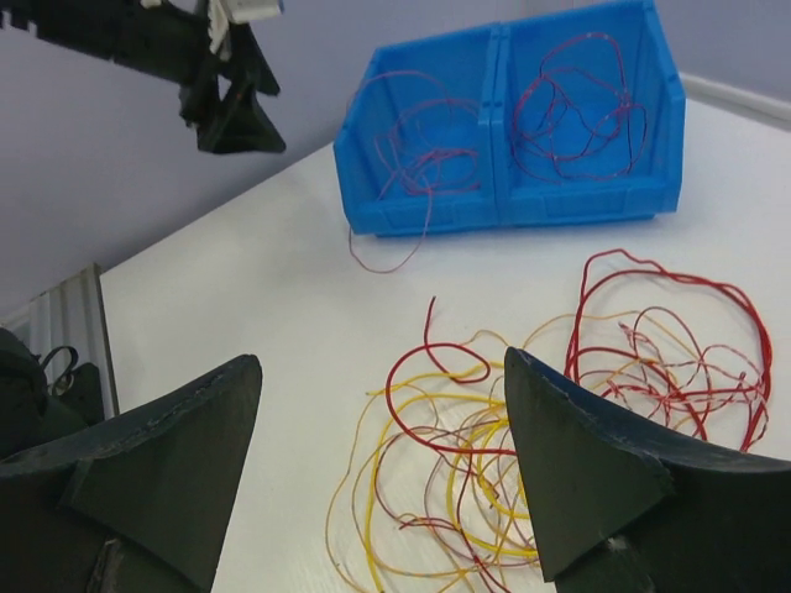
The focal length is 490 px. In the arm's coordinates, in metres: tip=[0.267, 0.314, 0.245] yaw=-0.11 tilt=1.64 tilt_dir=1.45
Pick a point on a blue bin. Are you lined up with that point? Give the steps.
Blue bin: pixel (383, 206)
Where the gripper would land if lowered vertically: (483, 570)
Offset right in the picture ≈ -0.052 m
Offset up in the picture ≈ 0.312 m
Picture right, in the arm's axes = (cos(yaw), sin(yaw)) = (cos(-0.11), sin(-0.11)) = (0.994, -0.110)
Picture up, in the arm's axes = (-sin(yaw), cos(yaw)) = (0.110, 0.994)
Move = offset right × picture right + offset up × picture up = -0.052 × (0.994, -0.110) + 0.312 × (0.110, 0.994) = (-0.017, 0.316) m
New position = tip + move = (0.267, 0.314) + (-0.017, 0.316) = (0.250, 0.630) m
Distance to move = √((-0.017)² + 0.316²) = 0.316 m
Lined up (within 0.02 m)? 0.316 ≥ 0.02, so no
